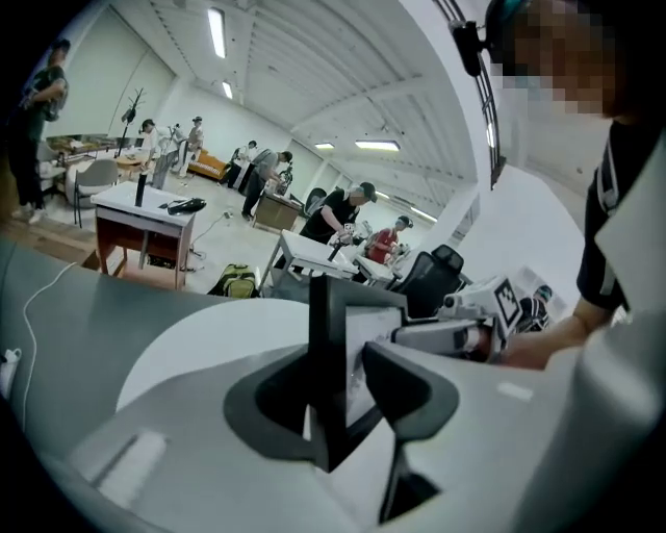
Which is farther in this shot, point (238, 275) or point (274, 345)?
point (238, 275)

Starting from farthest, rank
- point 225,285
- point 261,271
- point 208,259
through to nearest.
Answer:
1. point 261,271
2. point 208,259
3. point 225,285

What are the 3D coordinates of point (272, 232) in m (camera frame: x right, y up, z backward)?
(-1.404, 0.709, -3.191)

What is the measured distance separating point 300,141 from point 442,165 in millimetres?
4308

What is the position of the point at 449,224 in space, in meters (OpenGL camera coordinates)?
(1.588, 0.590, -1.930)

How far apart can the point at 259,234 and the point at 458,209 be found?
3.327m

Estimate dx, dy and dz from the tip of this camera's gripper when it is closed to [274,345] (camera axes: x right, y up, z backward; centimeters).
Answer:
(-11.8, -8.4, -13.4)

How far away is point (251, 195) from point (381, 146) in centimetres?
269.3

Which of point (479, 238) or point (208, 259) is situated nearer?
point (208, 259)

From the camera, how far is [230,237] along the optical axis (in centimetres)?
213.3

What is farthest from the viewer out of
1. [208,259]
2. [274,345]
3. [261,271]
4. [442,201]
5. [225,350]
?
[442,201]

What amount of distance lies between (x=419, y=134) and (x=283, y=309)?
2.985m

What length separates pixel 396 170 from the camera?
320.0 centimetres

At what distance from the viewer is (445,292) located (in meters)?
1.360

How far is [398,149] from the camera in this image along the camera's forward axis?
215.9cm

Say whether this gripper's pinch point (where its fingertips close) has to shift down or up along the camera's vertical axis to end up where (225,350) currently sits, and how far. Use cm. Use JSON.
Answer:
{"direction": "down", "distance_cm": 7.2}

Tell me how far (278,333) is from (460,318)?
294 millimetres

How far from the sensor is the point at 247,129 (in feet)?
11.796

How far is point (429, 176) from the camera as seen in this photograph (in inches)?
103.77

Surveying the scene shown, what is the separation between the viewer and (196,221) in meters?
1.892

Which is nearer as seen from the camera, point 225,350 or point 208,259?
point 225,350

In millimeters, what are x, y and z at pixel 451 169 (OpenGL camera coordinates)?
(2010, 1712, -2164)

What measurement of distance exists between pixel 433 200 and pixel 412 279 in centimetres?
373.8

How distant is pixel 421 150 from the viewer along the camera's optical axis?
2224 millimetres

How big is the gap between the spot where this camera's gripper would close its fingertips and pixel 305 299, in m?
1.229

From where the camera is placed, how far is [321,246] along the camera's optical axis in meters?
1.514

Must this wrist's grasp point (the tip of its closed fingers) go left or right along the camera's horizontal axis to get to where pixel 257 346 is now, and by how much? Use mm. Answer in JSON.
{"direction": "left", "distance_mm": 139}
